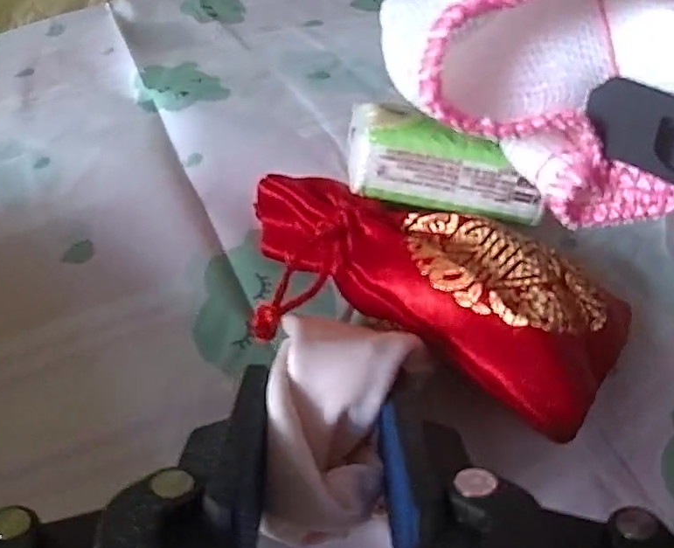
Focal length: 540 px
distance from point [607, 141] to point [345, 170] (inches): 4.9
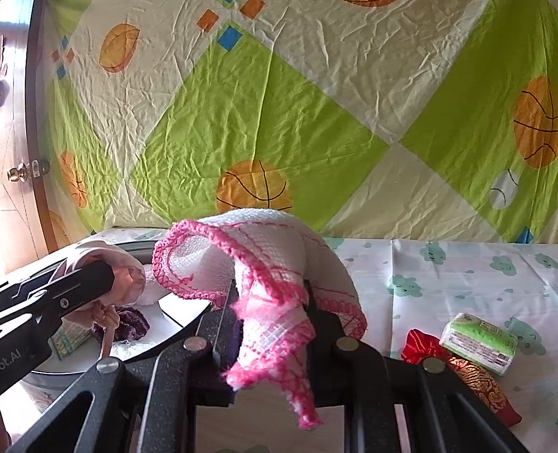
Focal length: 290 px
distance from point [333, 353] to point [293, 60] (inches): 17.6
